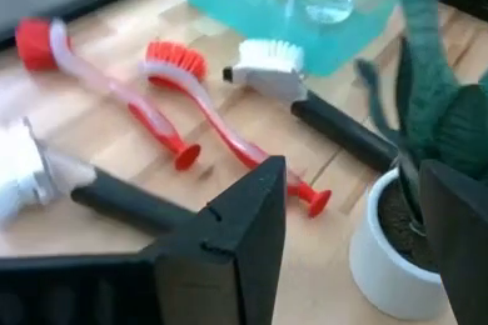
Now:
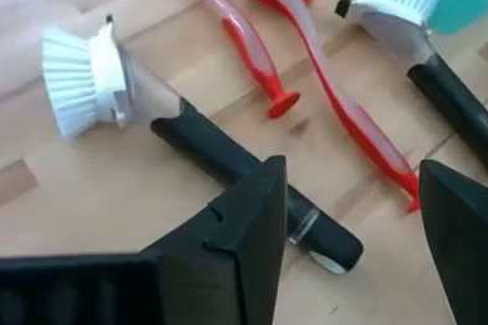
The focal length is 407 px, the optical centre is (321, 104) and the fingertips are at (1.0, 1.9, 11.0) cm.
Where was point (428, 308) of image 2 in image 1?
[340, 297]
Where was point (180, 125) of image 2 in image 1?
[100, 191]
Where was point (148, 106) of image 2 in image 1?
[66, 181]
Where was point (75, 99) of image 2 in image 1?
[0, 187]
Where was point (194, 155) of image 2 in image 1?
[117, 213]
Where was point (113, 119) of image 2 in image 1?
[36, 199]
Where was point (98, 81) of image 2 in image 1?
[19, 169]
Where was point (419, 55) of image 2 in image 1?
[297, 95]
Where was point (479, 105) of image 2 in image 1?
[355, 122]
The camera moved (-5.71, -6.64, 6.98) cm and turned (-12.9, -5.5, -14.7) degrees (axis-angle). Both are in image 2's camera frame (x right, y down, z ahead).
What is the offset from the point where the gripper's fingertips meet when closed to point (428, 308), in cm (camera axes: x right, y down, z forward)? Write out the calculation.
In image 1: (340, 297)
Lens distortion: small
With the camera's turn undone = (340, 297) rotated by (12.9, 5.5, 14.7) degrees = (341, 199)
Shift in y = 199 − 308 = -109 px
Pixels from centre = 199 − 104 = 95 px
Depth = (focal length × move down − pixels from centre × move ahead) / shift = (407 × (-6.64) − 95 × 6.98) / (-109) = (-2702.48 − 663.1) / (-109) = -3365.58 / (-109) = 30.9 cm
Right of the camera ≈ 8.2 cm
Down from the camera ≈ 15.7 cm
From the fingertips = (right, down, depth) − fingertips = (8.2, 15.7, 30.9) − (1.0, 1.9, 11.0) = (7.2, 13.8, 19.9) cm
Would closing now pinch that exact spot? no
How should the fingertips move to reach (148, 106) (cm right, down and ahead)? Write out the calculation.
In image 1: (66, 181)
Lens distortion: small
With the camera's turn undone = (66, 181) rotated by (12.9, 5.5, 14.7) degrees = (118, 29)
Shift in y = 29 − 106 = -77 px
Pixels from centre = 29 − 104 = -75 px
Depth = (focal length × move down − pixels from centre × move ahead) / shift = (407 × (-6.64) − (-75) × 6.98) / (-77) = (-2702.48 − (-523.5)) / (-77) = -2178.98 / (-77) = 28.3 cm
Right of the camera = (x − centre x) × depth / focal length = (148 − 321) × 28.3 / 407 = -12.0 cm
Down from the camera = (y − centre y) × depth / focal length = (106 − 104) × 28.3 / 407 = 0.1 cm
From the fingertips = (right, down, depth) − fingertips = (-12.0, 0.1, 28.3) − (1.0, 1.9, 11.0) = (-13.0, -1.8, 17.3) cm
Would closing now pinch that exact spot? no
